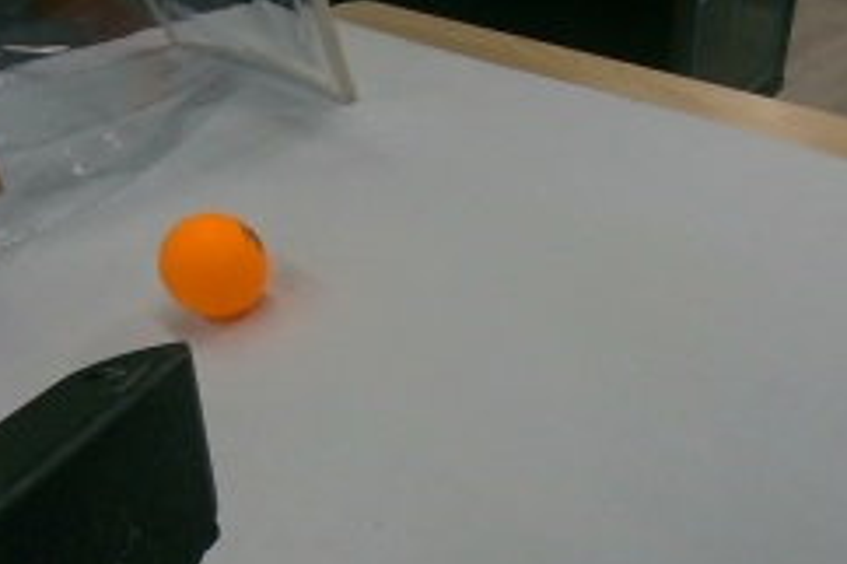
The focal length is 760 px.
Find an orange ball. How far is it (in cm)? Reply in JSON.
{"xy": [208, 260], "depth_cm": 28.4}
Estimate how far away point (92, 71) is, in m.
0.539
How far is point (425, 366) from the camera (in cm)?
27.9
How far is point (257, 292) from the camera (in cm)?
30.0
